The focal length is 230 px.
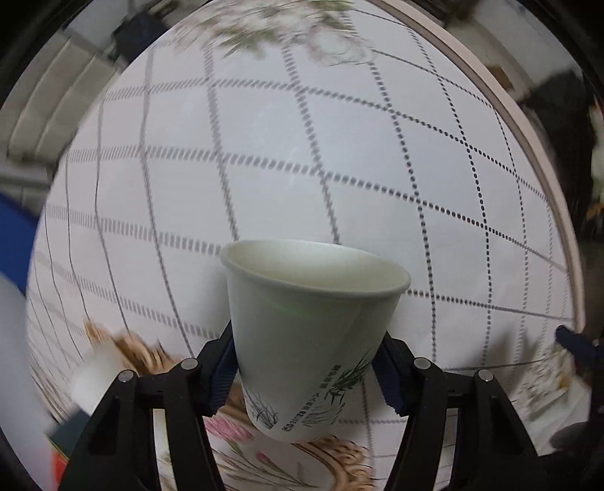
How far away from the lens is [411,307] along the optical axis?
142 millimetres

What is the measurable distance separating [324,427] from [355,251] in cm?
9.8

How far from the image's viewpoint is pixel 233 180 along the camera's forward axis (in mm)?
130

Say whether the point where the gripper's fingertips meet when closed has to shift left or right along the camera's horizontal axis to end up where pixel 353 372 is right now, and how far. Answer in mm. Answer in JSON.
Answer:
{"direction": "right", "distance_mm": 18}

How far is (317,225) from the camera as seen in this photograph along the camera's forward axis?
13.6cm

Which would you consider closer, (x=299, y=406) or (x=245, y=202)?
(x=299, y=406)

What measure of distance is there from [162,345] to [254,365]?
0.106 meters

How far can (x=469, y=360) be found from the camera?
0.480ft

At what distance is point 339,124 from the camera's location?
0.129 m

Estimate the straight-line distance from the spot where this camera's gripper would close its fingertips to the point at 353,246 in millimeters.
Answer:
51

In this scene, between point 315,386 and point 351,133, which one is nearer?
point 315,386

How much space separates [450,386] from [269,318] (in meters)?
0.069

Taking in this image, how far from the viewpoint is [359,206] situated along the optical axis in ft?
0.449

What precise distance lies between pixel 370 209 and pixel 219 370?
12.0 cm

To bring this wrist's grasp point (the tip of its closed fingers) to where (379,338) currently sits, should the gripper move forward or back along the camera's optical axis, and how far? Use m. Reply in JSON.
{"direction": "back", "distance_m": 0.053}

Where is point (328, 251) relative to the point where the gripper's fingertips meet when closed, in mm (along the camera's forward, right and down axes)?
(3, 14, -37)

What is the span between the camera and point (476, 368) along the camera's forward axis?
0.483 ft

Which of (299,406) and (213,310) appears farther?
(213,310)

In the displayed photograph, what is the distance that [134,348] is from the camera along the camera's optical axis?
0.135m

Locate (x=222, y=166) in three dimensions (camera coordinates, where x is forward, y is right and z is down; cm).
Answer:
(12.8, -5.0, -5.5)

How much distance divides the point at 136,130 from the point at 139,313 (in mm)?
137

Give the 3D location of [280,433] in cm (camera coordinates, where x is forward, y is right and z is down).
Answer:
(8.5, -1.1, 8.4)

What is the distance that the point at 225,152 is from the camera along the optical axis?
12.7 centimetres

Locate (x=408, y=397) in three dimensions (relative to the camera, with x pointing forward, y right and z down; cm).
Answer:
(6.2, 3.5, 4.7)
